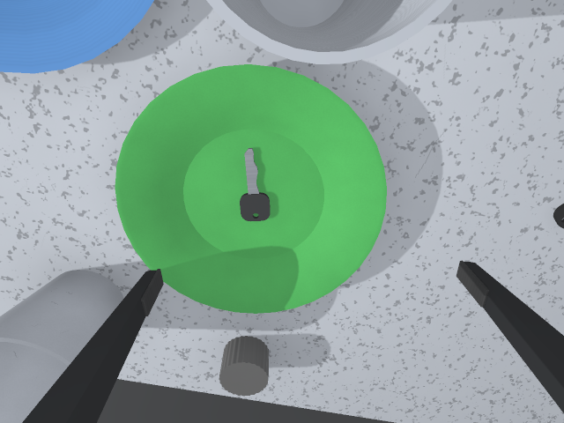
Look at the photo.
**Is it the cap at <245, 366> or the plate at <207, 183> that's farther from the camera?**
cap

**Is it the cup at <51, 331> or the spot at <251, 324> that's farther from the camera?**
spot at <251, 324>

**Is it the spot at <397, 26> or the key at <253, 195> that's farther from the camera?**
key at <253, 195>

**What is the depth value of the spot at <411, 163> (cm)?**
21.2

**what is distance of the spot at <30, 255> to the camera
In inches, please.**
9.3

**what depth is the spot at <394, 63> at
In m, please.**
0.187

